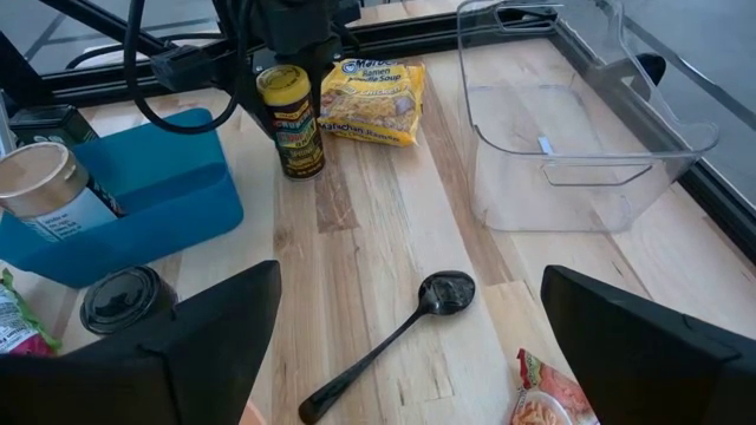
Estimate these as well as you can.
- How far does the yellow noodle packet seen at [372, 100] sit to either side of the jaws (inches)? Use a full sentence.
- Relative to the jaws, the side-to-side position of the yellow noodle packet seen at [372, 100] is 0.7 inches to the left.
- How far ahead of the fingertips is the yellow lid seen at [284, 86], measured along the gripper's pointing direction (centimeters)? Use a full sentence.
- For the fingertips to be even with the yellow lid seen at [284, 86], the arm must advance 25.8 centimeters.
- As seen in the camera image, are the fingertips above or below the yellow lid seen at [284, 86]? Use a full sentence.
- In the camera image, the fingertips are below the yellow lid seen at [284, 86].
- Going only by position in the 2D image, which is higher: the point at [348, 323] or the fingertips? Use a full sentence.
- The fingertips are higher in the 2D image.
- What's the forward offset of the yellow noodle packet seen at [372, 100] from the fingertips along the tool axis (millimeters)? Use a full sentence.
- In the pointing direction, the distance still to close between the jaws and the yellow noodle packet seen at [372, 100] is 348 millimeters.
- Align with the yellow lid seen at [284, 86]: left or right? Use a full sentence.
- For alignment with the yellow lid seen at [284, 86], the direction of travel is left.
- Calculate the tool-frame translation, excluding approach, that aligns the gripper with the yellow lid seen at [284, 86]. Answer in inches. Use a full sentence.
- To center the yellow lid seen at [284, 86] on the tool axis, the gripper moves 3.7 inches to the left and 1.7 inches up.
